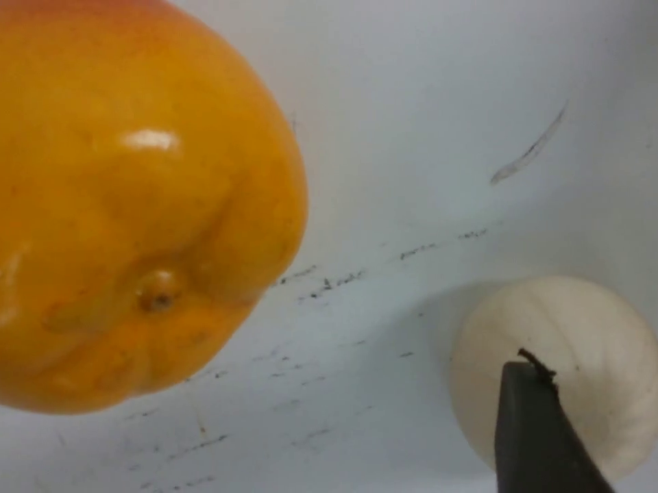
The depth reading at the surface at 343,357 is 167 mm.
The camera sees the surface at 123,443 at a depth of 175 mm.
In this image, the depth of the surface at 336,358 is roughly 167 mm.
